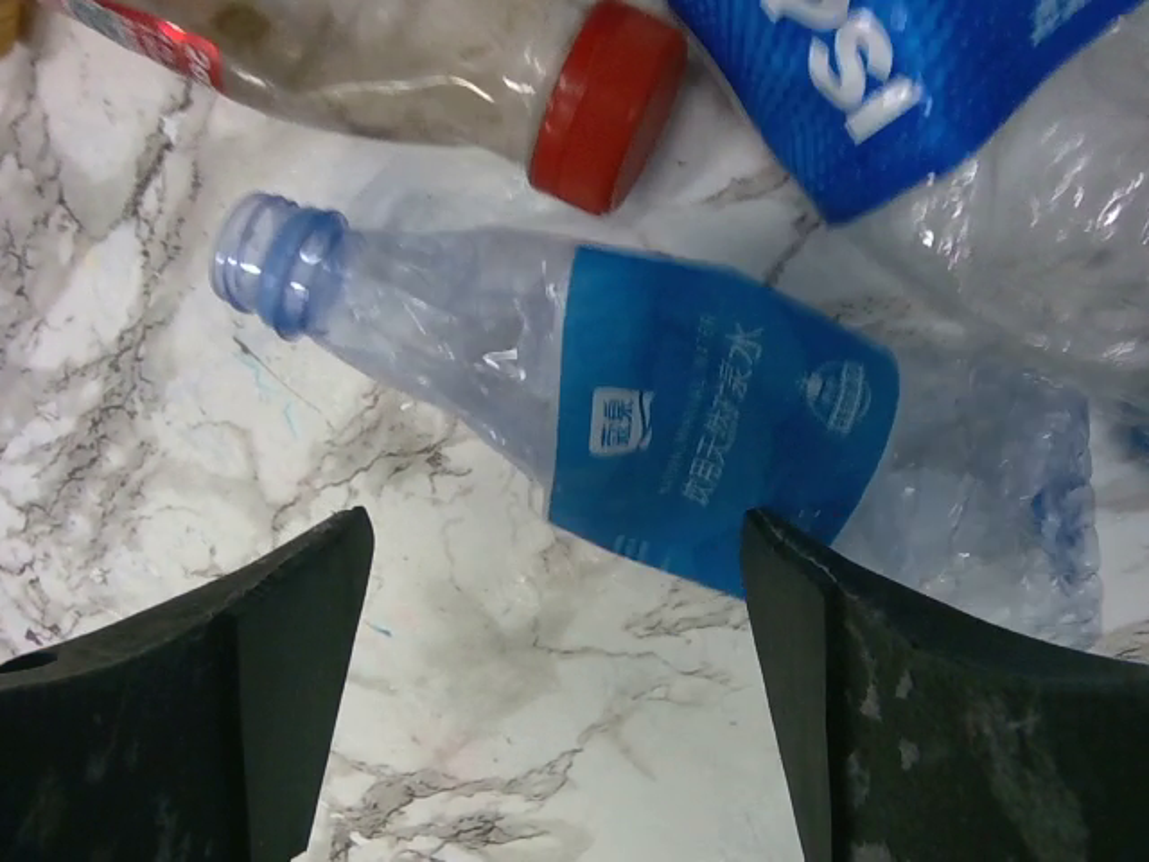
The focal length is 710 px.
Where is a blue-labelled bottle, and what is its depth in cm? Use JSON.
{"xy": [672, 395], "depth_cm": 13.4}
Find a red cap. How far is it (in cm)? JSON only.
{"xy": [613, 99], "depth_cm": 13.2}
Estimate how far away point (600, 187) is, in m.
0.143
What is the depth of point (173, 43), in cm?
14.9
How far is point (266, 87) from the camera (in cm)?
15.3
